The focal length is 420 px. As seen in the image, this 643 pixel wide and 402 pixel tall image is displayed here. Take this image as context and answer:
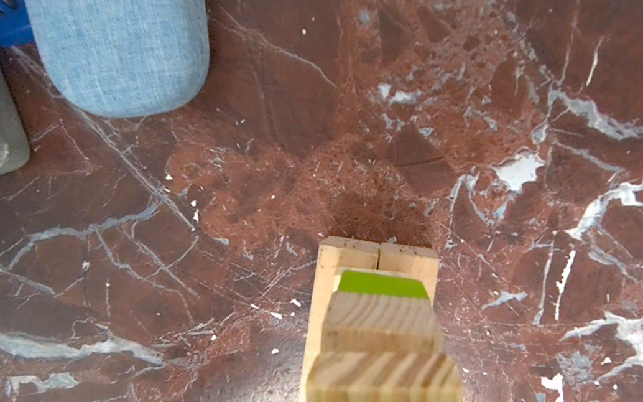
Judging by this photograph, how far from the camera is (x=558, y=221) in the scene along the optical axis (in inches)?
7.32

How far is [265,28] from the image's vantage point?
0.20 m

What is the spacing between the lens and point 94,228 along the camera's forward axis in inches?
8.48

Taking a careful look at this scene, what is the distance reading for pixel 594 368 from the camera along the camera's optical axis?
0.615ft

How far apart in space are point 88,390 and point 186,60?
16.2cm

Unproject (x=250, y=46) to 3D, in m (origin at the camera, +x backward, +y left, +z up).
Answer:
(-0.200, 0.030, 0.063)

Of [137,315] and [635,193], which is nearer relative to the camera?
[635,193]

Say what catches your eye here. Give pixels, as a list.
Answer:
- lime-green block (379,284)
- tan block (382,326)

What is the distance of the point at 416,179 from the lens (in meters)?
0.19

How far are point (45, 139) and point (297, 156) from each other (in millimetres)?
117

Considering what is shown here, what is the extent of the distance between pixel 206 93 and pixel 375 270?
0.357ft

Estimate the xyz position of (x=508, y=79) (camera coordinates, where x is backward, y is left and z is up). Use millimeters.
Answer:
(-186, -85, 51)

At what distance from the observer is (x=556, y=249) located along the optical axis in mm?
187

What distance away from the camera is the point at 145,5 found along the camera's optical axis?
169mm

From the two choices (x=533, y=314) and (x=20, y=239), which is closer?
(x=533, y=314)

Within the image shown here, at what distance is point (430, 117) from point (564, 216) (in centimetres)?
7.7

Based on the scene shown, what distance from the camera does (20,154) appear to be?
0.21 metres
